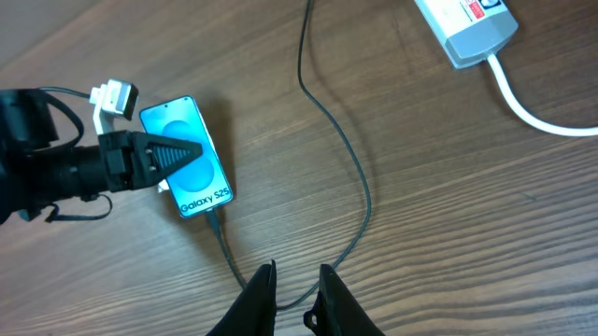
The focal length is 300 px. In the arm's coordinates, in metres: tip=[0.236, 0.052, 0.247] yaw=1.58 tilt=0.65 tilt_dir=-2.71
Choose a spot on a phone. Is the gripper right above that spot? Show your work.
Phone: at (171, 119)
Where the gripper would land: (366, 233)
Error right in the image ≈ -0.235 m
Error up in the image ≈ 0.139 m
Image right, in the arm's axes = (cos(yaw), sin(yaw)) = (cos(1.58), sin(1.58)) = (-0.009, 1.000)
Image up, in the arm's axes = (-sin(yaw), cos(yaw)) = (-1.000, -0.009)
Move = error right × image right + error up × image up = -0.235 × (-0.009, 1.000) + 0.139 × (-1.000, -0.009) = (-0.137, -0.236) m
New position = tip + move = (0.236, 0.052) + (-0.137, -0.236) = (0.099, -0.184) m
Length of the move = √((-0.137)² + (-0.236)²) = 0.273 m
Lined up (within 0.02 m)? 0.273 ≥ 0.02, so no
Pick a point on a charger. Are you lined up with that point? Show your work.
Charger: at (474, 24)
Where the gripper would land: (366, 233)
Error right in the image ≈ 0.119 m
Error up in the image ≈ 0.215 m
Image right, in the arm's axes = (cos(yaw), sin(yaw)) = (cos(1.58), sin(1.58)) = (-0.009, 1.000)
Image up, in the arm's axes = (-sin(yaw), cos(yaw)) = (-1.000, -0.009)
Move = error right × image right + error up × image up = 0.119 × (-0.009, 1.000) + 0.215 × (-1.000, -0.009) = (-0.216, 0.117) m
New position = tip + move = (0.236, 0.052) + (-0.216, 0.117) = (0.020, 0.169) m
Length of the move = √((-0.216)² + 0.117²) = 0.246 m
Lined up (within 0.02 m)? 0.246 ≥ 0.02, so no
